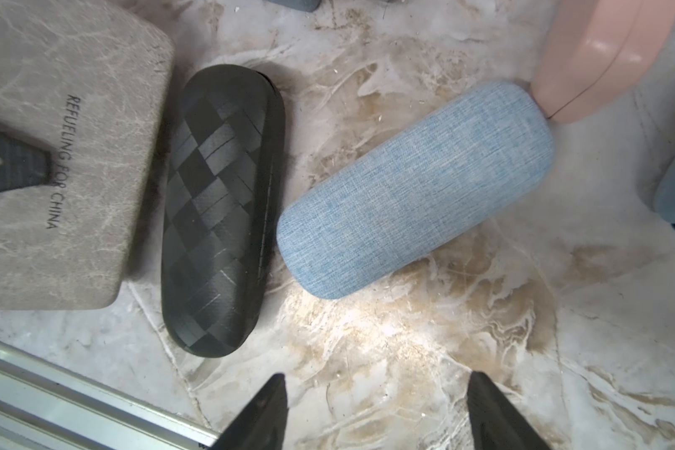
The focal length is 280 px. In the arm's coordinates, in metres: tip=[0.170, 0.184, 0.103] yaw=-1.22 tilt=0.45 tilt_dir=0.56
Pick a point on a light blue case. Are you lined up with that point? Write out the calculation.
Light blue case: pixel (418, 187)
Spot straight below the gripper: (395, 306)
Error right in the picture ≈ 0.012 m
Error up in the picture ≈ 0.069 m
Picture right, in the arm's axes = (cos(yaw), sin(yaw)) = (cos(-1.22), sin(-1.22)) = (0.344, -0.939)
Picture up, in the arm's axes = (-sin(yaw), cos(yaw)) = (0.939, 0.344)
Move = error right × picture right + error up × picture up = 0.012 × (0.344, -0.939) + 0.069 × (0.939, 0.344) = (0.069, 0.012) m
Goal = tip + move = (0.170, 0.184) + (0.069, 0.012) = (0.239, 0.196) m
Length of the move = √(0.069² + 0.012²) = 0.070 m
Lined up (within 0.02 m)? 0.070 ≥ 0.02, so no
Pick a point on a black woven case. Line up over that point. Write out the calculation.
Black woven case: pixel (222, 209)
Spot straight below the gripper: (395, 306)
Error right in the picture ≈ -0.093 m
Error up in the picture ≈ 0.058 m
Picture right, in the arm's axes = (cos(yaw), sin(yaw)) = (cos(-1.22), sin(-1.22)) = (0.344, -0.939)
Picture up, in the arm's axes = (-sin(yaw), cos(yaw)) = (0.939, 0.344)
Move = error right × picture right + error up × picture up = -0.093 × (0.344, -0.939) + 0.058 × (0.939, 0.344) = (0.022, 0.107) m
Goal = tip + move = (0.170, 0.184) + (0.022, 0.107) = (0.192, 0.291) m
Length of the move = √(0.022² + 0.107²) = 0.109 m
Lined up before moving (within 0.02 m)? 0.109 ≥ 0.02, so no
